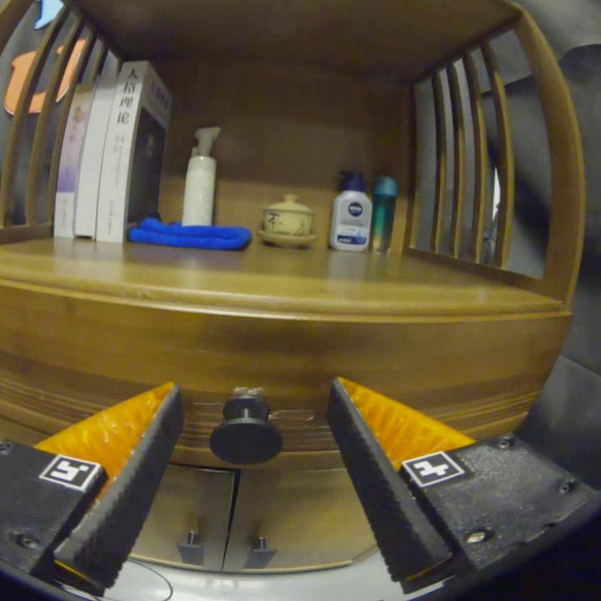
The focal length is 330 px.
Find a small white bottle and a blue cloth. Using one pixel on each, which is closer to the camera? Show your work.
Small white bottle: at (352, 205), depth ≈ 47.9 cm
Blue cloth: at (199, 236), depth ≈ 37.1 cm
Compare the depths: 37.1 < 47.9
Closer: blue cloth
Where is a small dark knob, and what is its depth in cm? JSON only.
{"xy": [244, 436], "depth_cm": 12.8}
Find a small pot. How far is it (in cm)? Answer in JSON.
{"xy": [289, 219], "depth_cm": 44.0}
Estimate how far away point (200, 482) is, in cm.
17.5
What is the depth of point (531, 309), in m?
0.18
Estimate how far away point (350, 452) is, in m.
0.10
